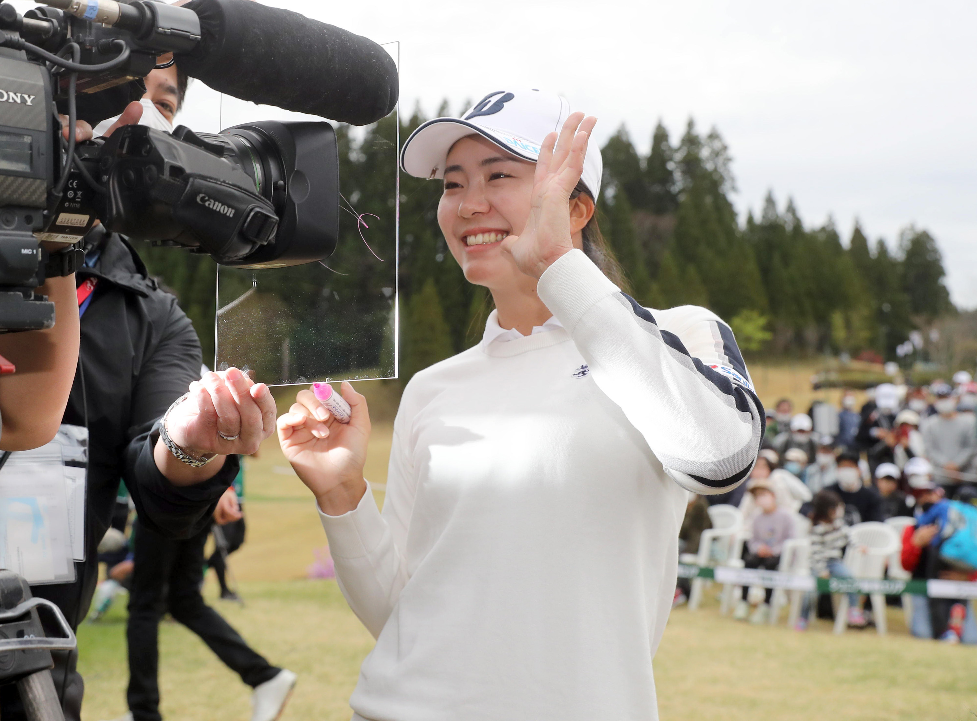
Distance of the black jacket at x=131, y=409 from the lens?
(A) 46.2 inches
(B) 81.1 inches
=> (B)
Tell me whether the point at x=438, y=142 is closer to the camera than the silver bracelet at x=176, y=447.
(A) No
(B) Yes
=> (A)
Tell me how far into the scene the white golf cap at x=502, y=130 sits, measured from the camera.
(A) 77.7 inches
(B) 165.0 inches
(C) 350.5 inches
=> (A)
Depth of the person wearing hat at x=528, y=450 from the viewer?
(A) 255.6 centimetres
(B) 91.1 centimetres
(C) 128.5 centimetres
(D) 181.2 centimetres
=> (D)
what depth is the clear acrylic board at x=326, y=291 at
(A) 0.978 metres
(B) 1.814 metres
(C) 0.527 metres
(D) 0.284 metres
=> (B)
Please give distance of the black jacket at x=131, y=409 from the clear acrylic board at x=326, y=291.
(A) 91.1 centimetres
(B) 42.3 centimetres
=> (B)
